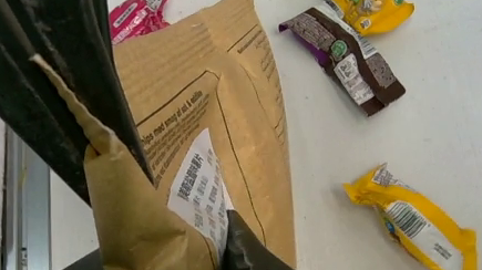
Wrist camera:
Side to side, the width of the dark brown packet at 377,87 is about 4 centimetres.
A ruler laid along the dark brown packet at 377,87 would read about 12 centimetres.
